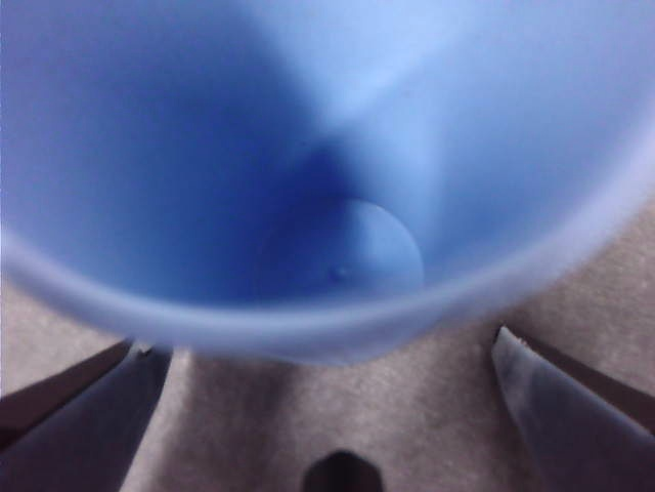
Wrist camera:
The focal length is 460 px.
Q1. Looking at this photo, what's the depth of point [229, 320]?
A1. 0.062 m

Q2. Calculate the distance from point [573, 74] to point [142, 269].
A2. 0.076 m

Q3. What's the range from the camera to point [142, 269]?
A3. 0.080 m

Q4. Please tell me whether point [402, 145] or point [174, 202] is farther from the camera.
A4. point [402, 145]

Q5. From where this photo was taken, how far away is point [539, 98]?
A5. 0.077 m

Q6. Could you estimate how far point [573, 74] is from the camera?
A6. 0.070 m

